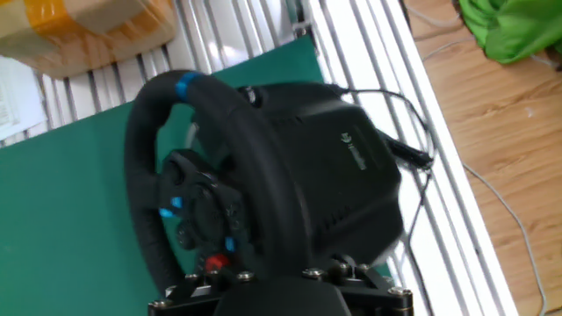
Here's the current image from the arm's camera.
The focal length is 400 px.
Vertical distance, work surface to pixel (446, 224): 0.0 centimeters
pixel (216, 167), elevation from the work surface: 16.9 centimeters
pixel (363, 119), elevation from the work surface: 6.0 centimeters
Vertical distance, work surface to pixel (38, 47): 10.0 centimeters
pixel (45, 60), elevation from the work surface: 6.6 centimeters
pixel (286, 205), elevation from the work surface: 26.7 centimeters
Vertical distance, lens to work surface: 52.5 centimeters
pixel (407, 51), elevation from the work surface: 0.0 centimeters
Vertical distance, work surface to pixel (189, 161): 17.2 centimeters
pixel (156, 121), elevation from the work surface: 17.2 centimeters
